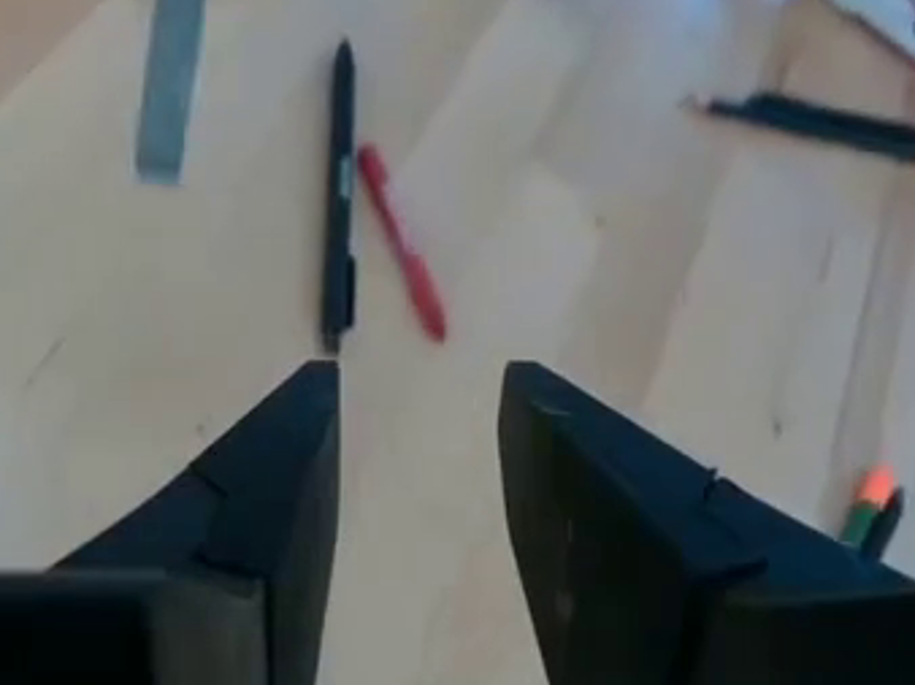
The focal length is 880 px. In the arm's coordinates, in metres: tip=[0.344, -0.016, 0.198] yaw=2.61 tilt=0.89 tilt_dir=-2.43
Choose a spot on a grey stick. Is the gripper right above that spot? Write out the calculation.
Grey stick: pixel (171, 33)
Spot straight below the gripper: (145, 595)
Offset right in the picture: about -0.034 m, ignoring height (the point only appears right of the landing spot because of the viewpoint)
Offset up in the picture: about 0.064 m
Picture right, in the arm's axes = (cos(yaw), sin(yaw)) = (cos(2.61), sin(2.61)) = (-0.862, 0.507)
Picture up, in the arm's axes = (-sin(yaw), cos(yaw)) = (-0.507, -0.862)
Move = offset right * picture right + offset up * picture up = -0.034 * (-0.862, 0.507) + 0.064 * (-0.507, -0.862) = (-0.003, -0.072) m
Target = tip + move = (0.344, -0.016) + (-0.003, -0.072) = (0.341, -0.088) m
Distance to move = sqrt((-0.003)^2 + (-0.072)^2) = 0.072 m
Lined up (within 0.02 m)? 0.072 >= 0.02, so no
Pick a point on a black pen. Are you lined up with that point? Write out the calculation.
Black pen: pixel (337, 193)
Spot straight below the gripper: (145, 595)
Offset right in the picture: about 0.060 m
Offset up in the picture: about 0.155 m
Picture right, in the arm's axes = (cos(yaw), sin(yaw)) = (cos(2.61), sin(2.61)) = (-0.862, 0.507)
Picture up, in the arm's axes = (-sin(yaw), cos(yaw)) = (-0.507, -0.862)
Move = offset right * picture right + offset up * picture up = 0.060 * (-0.862, 0.507) + 0.155 * (-0.507, -0.862) = (-0.130, -0.103) m
Target = tip + move = (0.344, -0.016) + (-0.130, -0.103) = (0.214, -0.119) m
Distance to move = sqrt((-0.130)^2 + (-0.103)^2) = 0.166 m
Lined up (within 0.02 m)? 0.166 >= 0.02, so no
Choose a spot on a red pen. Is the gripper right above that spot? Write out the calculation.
Red pen: pixel (402, 250)
Spot straight below the gripper: (145, 595)
Offset right in the picture: about 0.089 m
Offset up in the picture: about 0.136 m
Picture right, in the arm's axes = (cos(yaw), sin(yaw)) = (cos(2.61), sin(2.61)) = (-0.862, 0.507)
Picture up, in the arm's axes = (-sin(yaw), cos(yaw)) = (-0.507, -0.862)
Move = offset right * picture right + offset up * picture up = 0.089 * (-0.862, 0.507) + 0.136 * (-0.507, -0.862) = (-0.146, -0.072) m
Target = tip + move = (0.344, -0.016) + (-0.146, -0.072) = (0.198, -0.088) m
Distance to move = sqrt((-0.146)^2 + (-0.072)^2) = 0.163 m
Lined up (within 0.02 m)? 0.163 >= 0.02, so no
